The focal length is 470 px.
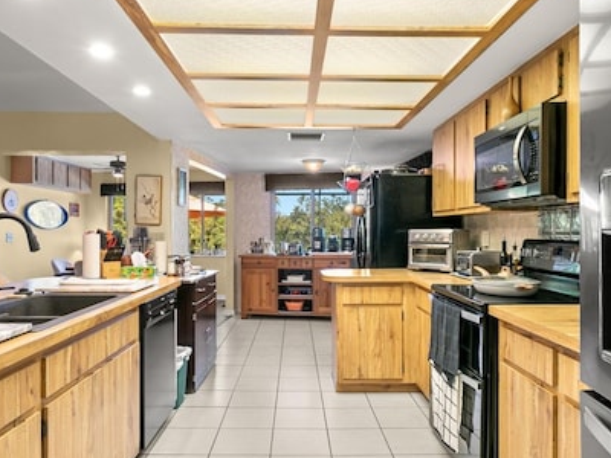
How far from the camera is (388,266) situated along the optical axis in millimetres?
4427

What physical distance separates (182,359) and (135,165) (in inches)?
87.0

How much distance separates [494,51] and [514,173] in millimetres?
652

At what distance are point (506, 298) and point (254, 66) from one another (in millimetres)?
1857

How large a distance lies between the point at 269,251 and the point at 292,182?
1219 mm

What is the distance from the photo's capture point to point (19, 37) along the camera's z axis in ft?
7.27

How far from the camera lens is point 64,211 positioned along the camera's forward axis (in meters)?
7.91

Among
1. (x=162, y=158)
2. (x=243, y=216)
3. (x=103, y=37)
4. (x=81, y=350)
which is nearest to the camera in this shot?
(x=81, y=350)

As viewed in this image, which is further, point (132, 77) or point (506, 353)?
point (132, 77)

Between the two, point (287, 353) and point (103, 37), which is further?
point (287, 353)

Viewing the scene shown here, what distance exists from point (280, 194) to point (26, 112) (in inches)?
163

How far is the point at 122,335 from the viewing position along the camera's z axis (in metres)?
2.31

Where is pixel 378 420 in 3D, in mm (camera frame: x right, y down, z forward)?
(479, 1268, 3113)

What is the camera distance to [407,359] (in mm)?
3599

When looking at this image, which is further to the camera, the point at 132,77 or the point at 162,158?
the point at 162,158

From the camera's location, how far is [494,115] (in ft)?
10.2

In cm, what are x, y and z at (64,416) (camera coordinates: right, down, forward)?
(-86, 67, 168)

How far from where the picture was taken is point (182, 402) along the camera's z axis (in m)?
3.39

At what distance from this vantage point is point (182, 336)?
3679 millimetres

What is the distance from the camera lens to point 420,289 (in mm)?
3488

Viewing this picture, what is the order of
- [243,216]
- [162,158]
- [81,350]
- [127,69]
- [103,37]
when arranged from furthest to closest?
[243,216] → [162,158] → [127,69] → [103,37] → [81,350]

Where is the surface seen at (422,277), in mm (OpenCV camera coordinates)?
(898, 370, 3625)

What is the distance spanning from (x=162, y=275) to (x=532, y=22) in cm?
303
